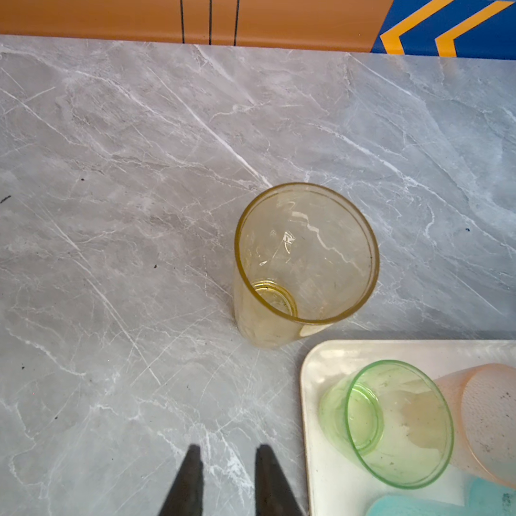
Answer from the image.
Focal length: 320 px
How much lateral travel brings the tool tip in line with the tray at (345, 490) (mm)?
Right: 97 mm.
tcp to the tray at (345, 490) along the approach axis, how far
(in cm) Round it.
10 cm.
